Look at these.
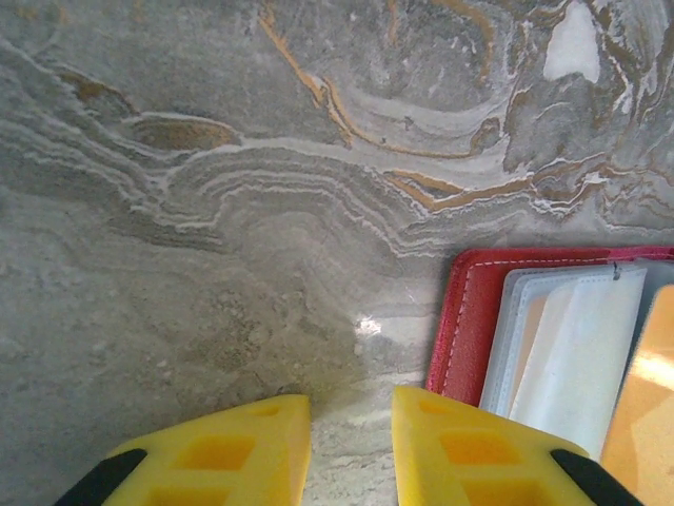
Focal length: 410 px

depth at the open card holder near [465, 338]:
4 in.
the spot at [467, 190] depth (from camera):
4 in.
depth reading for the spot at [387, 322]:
4 in.
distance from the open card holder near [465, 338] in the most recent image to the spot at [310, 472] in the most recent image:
2 in.
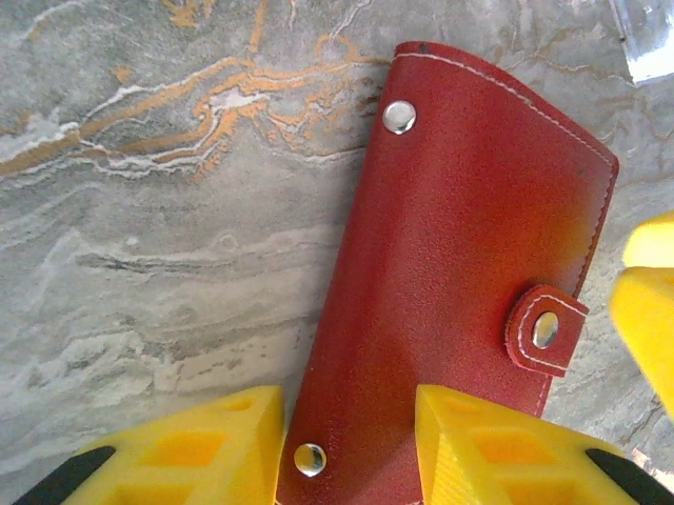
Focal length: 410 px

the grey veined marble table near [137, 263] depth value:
3 in.
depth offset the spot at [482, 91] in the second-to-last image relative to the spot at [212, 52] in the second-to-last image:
1 in.
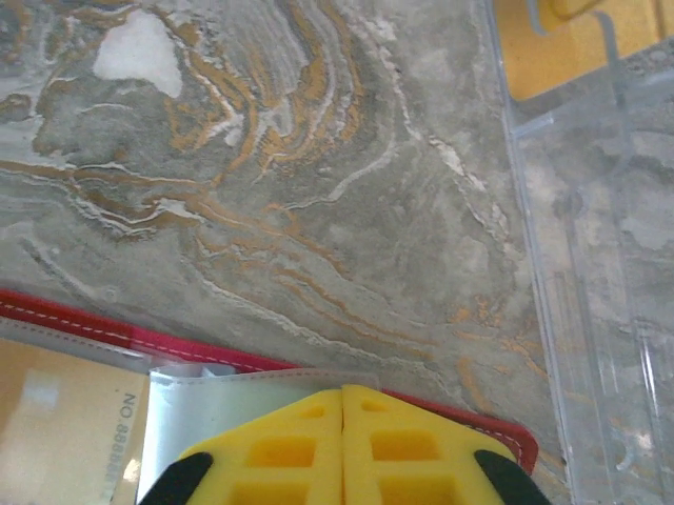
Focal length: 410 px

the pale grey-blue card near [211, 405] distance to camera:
4 in.
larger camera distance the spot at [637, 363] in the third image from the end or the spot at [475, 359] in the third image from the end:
The spot at [637, 363] in the third image from the end.
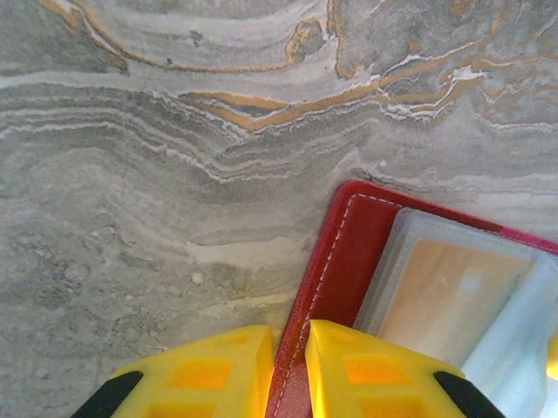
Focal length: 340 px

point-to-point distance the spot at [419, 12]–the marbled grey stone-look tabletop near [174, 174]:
3 in.
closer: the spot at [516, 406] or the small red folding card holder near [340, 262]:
The small red folding card holder near [340, 262].
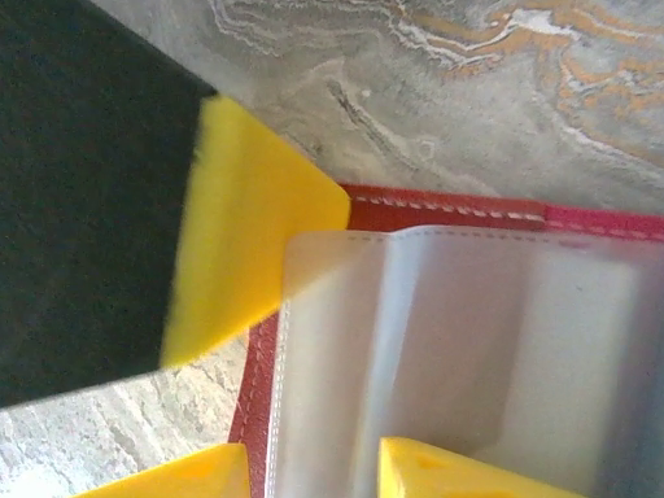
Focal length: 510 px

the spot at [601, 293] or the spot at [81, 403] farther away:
The spot at [81, 403].
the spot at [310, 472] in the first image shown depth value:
4 in.
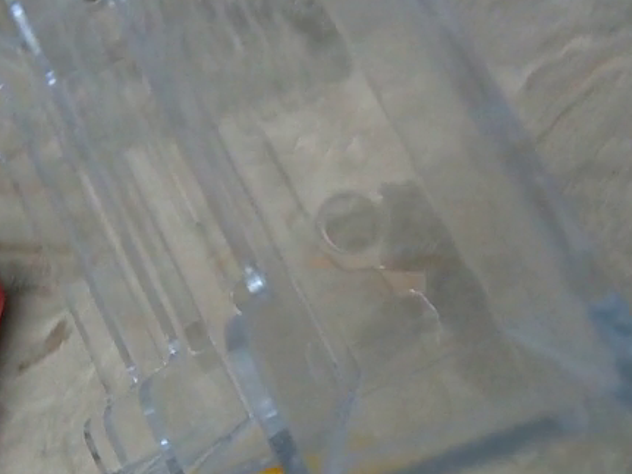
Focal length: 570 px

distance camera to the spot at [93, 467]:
6 in.
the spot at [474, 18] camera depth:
5 in.
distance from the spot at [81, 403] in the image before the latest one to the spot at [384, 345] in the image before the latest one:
4 in.
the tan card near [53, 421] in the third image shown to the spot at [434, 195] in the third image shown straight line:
4 in.
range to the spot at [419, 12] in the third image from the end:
3 in.
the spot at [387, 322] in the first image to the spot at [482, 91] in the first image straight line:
2 in.
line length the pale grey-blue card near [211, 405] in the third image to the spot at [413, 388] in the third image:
2 in.
